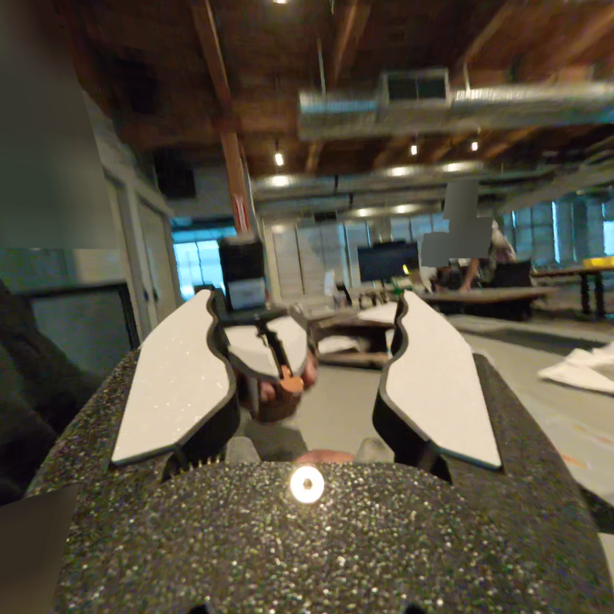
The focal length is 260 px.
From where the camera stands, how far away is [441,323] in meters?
0.100

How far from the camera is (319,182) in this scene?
479.4 cm

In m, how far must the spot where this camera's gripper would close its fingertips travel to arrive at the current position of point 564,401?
0.387

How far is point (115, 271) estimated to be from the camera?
2.661m

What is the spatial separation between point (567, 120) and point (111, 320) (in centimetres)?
494.4

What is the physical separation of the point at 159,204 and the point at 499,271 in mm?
4665

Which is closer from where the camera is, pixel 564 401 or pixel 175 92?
pixel 564 401

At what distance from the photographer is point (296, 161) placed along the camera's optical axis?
4.728m

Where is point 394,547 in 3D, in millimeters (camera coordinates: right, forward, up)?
(14, 42, -39)

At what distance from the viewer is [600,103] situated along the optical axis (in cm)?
288.0

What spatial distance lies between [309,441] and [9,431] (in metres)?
0.266

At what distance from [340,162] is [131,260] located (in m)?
3.883

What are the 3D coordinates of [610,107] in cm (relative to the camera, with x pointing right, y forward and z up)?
(349.5, 296.5, 229.5)

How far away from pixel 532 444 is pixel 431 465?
24mm

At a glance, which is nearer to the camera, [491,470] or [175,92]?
[491,470]

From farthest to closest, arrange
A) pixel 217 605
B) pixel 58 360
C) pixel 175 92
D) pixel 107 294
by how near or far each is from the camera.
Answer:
pixel 175 92
pixel 107 294
pixel 58 360
pixel 217 605

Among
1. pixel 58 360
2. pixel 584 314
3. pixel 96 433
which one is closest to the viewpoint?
pixel 96 433

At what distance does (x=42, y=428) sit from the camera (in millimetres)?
231

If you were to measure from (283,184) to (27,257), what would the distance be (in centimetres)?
376.3

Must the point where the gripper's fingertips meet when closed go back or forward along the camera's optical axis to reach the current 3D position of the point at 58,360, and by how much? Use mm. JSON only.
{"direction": "forward", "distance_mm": 163}

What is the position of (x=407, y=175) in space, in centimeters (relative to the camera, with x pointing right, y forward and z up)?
(190.3, 485.9, 248.2)

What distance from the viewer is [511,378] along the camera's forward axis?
15.85 inches

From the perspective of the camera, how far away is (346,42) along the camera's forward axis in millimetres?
2289

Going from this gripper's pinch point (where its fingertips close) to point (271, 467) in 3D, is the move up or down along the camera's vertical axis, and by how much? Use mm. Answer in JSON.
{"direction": "down", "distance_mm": 42}

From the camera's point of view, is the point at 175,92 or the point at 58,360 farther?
the point at 175,92

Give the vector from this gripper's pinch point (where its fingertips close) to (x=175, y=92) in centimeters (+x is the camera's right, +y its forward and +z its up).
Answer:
(-149.4, 277.5, 242.0)

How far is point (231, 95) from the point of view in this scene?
9.772ft
